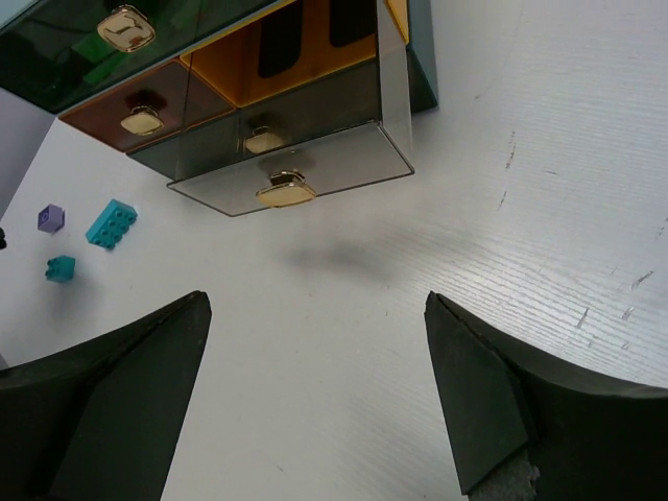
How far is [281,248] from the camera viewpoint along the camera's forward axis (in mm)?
412

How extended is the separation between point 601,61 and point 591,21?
1.59 inches

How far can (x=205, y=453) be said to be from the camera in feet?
1.262

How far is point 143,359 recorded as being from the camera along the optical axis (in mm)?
98

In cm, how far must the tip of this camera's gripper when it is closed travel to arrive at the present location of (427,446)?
20.3

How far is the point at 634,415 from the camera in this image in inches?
1.85

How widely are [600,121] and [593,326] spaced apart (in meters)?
0.153

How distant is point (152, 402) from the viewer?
10.3 cm

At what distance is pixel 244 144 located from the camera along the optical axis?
0.409 m

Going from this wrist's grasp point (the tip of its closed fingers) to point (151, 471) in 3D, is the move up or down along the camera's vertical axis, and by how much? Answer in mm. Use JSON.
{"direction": "down", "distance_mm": 38}

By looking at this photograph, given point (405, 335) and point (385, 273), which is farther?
point (385, 273)

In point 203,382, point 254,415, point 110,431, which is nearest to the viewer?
point 110,431

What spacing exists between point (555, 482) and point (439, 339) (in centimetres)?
6.6

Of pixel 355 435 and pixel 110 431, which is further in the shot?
pixel 355 435

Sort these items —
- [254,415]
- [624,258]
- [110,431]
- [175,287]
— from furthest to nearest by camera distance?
1. [175,287]
2. [254,415]
3. [624,258]
4. [110,431]

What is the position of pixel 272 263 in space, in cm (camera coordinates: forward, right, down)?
(41.2, -6.2, 0.7)

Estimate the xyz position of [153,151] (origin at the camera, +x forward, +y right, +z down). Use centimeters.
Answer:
(44.5, -19.7, -11.5)

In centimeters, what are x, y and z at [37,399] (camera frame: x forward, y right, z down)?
(6.3, -4.6, 2.2)

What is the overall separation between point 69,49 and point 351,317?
30.6 cm

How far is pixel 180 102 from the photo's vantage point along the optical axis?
0.367 m

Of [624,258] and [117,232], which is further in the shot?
[117,232]

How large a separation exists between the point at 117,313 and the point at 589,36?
569 mm

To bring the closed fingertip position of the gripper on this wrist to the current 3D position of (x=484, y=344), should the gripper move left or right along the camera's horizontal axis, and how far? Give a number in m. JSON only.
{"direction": "right", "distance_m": 0.041}

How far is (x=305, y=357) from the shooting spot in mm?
364

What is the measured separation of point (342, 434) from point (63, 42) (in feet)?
1.210

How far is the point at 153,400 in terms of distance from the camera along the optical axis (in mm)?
104

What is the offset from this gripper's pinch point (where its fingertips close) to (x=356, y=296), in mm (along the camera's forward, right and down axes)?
(207, 26, 18)
